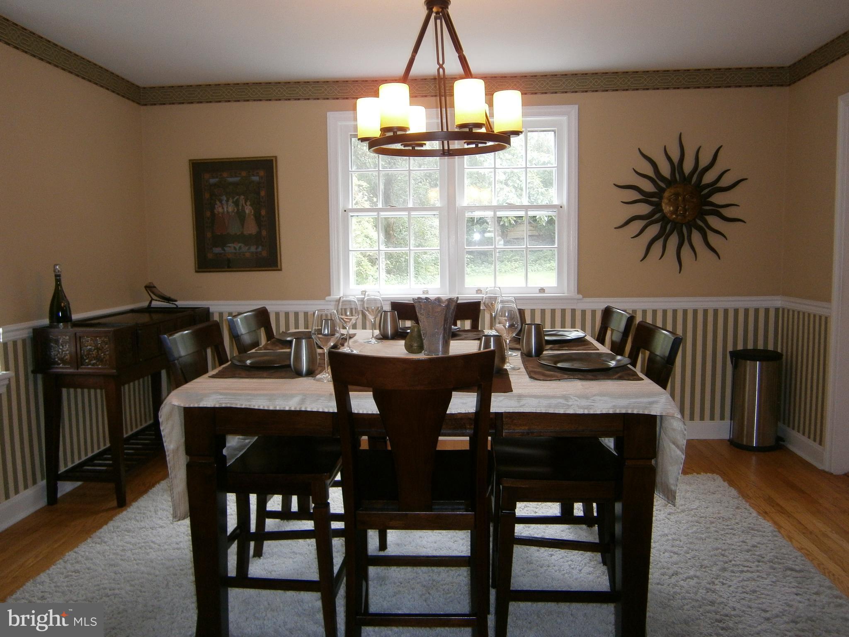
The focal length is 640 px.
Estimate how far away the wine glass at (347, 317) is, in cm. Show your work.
Edge pixels: (349, 296), (345, 352)
Physical size ≈ 22.6 cm
Size in pixels = √((349 − 345)² + (352 − 296)²) = 56 px
Depth = focal length × physical size / size in pixels = 640 × 22.6 / 56 = 258.3 cm
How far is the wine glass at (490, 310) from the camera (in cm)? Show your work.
Edge pixels: (496, 287), (486, 327)
Physical size ≈ 19.9 cm
Size in pixels = √((496 − 486)² + (327 − 287)²) = 41 px
Depth = focal length × physical size / size in pixels = 640 × 19.9 / 41 = 310.6 cm
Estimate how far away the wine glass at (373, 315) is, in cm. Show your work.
Edge pixels: (372, 293), (372, 343)
Physical size ≈ 22.2 cm
Size in pixels = 343 − 293 = 50 px
Depth = focal length × physical size / size in pixels = 640 × 22.2 / 50 = 284.2 cm
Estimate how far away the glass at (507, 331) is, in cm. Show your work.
Edge pixels: (506, 297), (509, 370)
Physical size ≈ 24.7 cm
Size in pixels = √((509 − 506)² + (370 − 297)²) = 73 px
Depth = focal length × physical size / size in pixels = 640 × 24.7 / 73 = 216.5 cm
